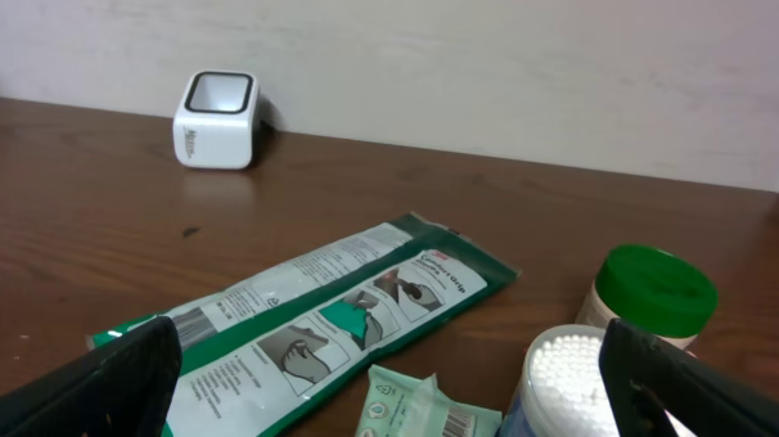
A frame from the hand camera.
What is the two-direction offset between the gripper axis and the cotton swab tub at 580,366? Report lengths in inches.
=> In the gripper's own frame, pointing the fingers straight at the cotton swab tub at 580,366 calls for a shift of 3.8 in to the right and 3.5 in down.
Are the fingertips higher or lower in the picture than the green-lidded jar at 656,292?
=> The fingertips are lower in the picture.
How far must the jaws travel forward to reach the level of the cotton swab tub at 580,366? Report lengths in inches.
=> Looks like 3.3 in.
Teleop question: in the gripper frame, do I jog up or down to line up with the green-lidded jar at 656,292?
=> To aim directly at the green-lidded jar at 656,292, the end effector must shift, in its own frame, down.
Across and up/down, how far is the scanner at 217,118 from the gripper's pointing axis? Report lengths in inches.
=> To center the scanner at 217,118 on the tool axis, the gripper moves 7.6 in to the left and 1.5 in down.
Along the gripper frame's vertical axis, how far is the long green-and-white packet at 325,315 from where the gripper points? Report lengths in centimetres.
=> The TCP, moving up or down in the gripper frame to center on the long green-and-white packet at 325,315, needs to go 12.2 cm down.
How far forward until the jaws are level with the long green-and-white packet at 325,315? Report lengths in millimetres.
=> Roughly 162 mm ahead of the tips.
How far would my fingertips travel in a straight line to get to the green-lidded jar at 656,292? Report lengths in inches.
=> 9.2 in away.
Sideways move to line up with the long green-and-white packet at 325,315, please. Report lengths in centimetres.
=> Around 4.3 cm to the left.
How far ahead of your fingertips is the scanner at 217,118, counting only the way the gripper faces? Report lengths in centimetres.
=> Approximately 39.8 cm.
